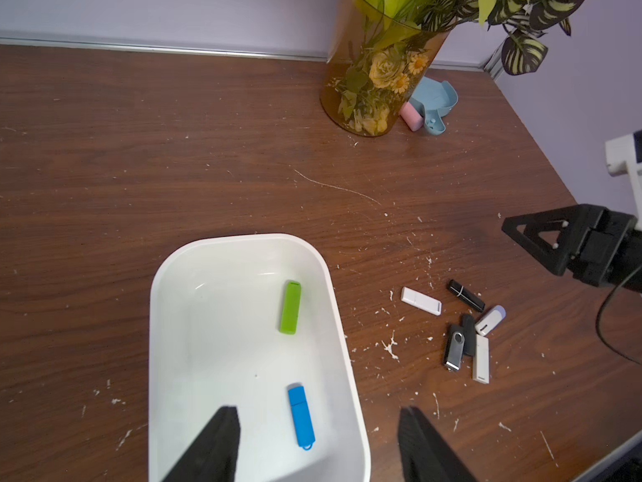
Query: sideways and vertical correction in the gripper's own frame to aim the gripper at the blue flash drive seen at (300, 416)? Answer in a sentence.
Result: Aligning the claw with the blue flash drive seen at (300, 416) in the gripper frame takes 20 mm left and 182 mm down.
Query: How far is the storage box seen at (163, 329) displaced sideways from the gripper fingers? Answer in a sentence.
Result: Laterally, the storage box seen at (163, 329) lies away from the gripper tips by 146 mm left.
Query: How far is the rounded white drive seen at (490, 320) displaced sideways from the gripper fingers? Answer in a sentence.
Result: Laterally, the rounded white drive seen at (490, 320) lies away from the gripper tips by 239 mm right.
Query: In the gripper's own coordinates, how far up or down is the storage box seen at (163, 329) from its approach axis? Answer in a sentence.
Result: The gripper's vertical error to the storage box seen at (163, 329), expressed in its own frame, is 93 mm down.
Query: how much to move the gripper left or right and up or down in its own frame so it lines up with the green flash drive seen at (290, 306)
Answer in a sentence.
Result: In the tool frame, pointing the fingers straight at the green flash drive seen at (290, 306) calls for a shift of 35 mm left and 116 mm down.
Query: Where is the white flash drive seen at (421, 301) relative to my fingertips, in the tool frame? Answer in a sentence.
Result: The fingertips will meet the white flash drive seen at (421, 301) after a gripper-frame move of 136 mm right, 143 mm down and 243 mm forward.
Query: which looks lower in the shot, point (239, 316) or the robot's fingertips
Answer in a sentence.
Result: The robot's fingertips are lower in the shot.
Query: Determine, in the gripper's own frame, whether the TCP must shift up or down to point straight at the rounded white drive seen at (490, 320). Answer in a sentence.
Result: In the gripper's frame, pointing straight at the rounded white drive seen at (490, 320) requires the gripper to move down.
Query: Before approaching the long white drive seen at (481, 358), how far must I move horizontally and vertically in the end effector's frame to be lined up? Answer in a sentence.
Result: To line the gripper up with the long white drive seen at (481, 358) in its own frame, it should move 212 mm right and 199 mm down.
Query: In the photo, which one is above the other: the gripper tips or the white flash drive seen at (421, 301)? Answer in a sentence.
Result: In the photo, the white flash drive seen at (421, 301) is above the gripper tips.
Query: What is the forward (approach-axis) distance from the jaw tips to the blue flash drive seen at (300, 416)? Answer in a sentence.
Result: The remaining forward travel before the fingers are even with the blue flash drive seen at (300, 416) is 118 mm.
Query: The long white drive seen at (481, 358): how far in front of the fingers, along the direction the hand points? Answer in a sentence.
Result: Measured along the approach axis, the fingertips are short of the long white drive seen at (481, 358) by 205 mm.
